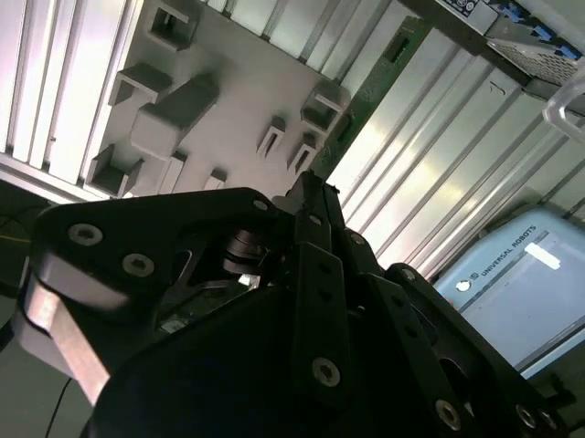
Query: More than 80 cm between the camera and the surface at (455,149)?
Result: Nope
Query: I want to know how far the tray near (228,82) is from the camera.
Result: 35.0 cm or so.
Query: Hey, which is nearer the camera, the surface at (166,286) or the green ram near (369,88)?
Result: The surface at (166,286) is nearer the lens.
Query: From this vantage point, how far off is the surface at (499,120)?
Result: The depth is 36.7 cm.
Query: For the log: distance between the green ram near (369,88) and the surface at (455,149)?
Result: Around 25.2 cm.
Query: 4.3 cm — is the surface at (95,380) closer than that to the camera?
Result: Nope
